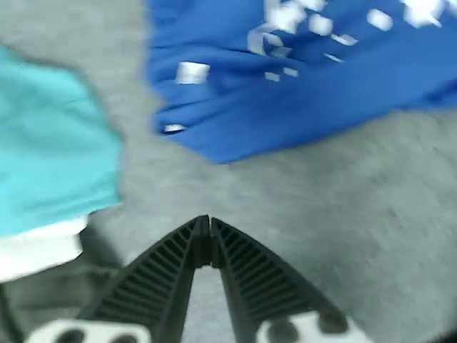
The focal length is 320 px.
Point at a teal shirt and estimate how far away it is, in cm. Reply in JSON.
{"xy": [50, 150], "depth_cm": 22.5}
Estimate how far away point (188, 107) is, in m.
0.25
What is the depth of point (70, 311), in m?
0.24
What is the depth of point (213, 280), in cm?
25.7
